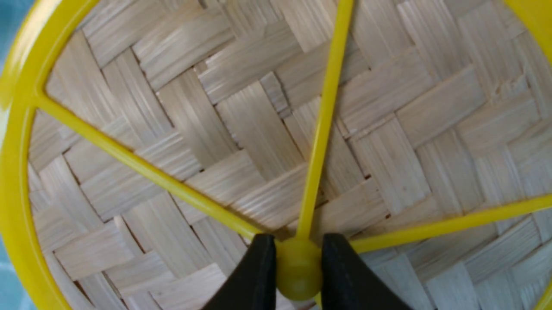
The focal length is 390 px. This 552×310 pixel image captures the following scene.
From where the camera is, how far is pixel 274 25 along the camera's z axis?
0.381 feet

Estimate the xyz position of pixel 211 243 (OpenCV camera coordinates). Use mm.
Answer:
(-24, 27, 129)

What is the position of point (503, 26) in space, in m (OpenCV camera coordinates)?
(0.065, -0.040, 0.116)

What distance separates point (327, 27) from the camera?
0.380 feet

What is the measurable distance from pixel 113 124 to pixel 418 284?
11.1cm

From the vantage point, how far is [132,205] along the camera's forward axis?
128mm

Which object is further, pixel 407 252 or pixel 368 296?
pixel 407 252

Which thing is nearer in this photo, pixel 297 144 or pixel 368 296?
pixel 368 296

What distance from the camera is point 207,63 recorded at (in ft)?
0.387

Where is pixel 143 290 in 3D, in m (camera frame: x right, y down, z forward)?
(-0.048, 0.044, 0.134)

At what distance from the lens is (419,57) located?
11.8 centimetres

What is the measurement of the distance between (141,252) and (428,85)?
107mm

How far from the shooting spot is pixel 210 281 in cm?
13.1

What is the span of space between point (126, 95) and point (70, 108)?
0.062ft

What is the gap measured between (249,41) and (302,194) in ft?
0.164

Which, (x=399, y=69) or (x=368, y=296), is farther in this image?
(x=399, y=69)

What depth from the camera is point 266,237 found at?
11.2 cm

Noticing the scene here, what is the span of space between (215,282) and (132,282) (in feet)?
0.094

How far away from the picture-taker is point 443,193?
0.125 metres

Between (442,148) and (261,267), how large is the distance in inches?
2.73

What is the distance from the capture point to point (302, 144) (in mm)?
123
